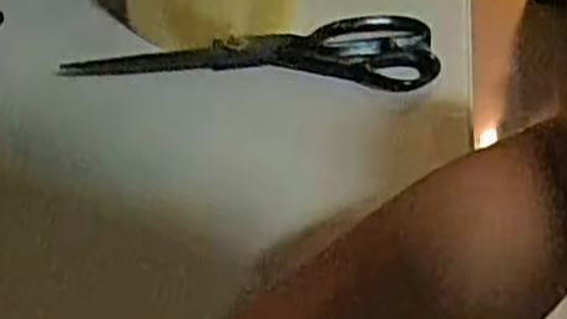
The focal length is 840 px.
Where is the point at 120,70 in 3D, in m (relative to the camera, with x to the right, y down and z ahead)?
(-0.101, -0.055, 0.519)

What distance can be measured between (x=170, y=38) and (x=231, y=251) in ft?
0.550

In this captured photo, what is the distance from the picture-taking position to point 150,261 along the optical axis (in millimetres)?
492

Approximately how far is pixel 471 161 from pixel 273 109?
0.188 metres

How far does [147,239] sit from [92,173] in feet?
0.179

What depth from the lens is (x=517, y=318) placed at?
0.345m

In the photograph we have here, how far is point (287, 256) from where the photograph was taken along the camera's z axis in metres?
0.399

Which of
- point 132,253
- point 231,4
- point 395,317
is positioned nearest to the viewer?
point 395,317

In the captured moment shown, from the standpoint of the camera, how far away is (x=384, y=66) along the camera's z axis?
537 millimetres

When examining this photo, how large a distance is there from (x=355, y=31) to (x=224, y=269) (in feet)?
0.593

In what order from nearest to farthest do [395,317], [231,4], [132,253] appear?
[395,317]
[132,253]
[231,4]

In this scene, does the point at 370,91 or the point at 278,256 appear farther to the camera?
the point at 370,91

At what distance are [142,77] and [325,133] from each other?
118mm

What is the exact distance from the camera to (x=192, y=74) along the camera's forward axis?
52.1cm

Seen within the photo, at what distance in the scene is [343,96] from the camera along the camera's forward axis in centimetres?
52.5

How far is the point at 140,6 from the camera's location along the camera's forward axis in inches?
22.15

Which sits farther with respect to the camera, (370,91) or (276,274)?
(370,91)

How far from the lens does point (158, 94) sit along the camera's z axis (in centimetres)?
51.6

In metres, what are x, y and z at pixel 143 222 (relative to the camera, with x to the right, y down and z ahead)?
(-0.081, 0.037, 0.488)

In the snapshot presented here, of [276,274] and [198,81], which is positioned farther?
[198,81]

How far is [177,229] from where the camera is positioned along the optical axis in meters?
0.493

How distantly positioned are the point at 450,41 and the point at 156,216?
67.2 cm

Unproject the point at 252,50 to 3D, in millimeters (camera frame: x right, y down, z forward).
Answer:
(-20, -68, 530)
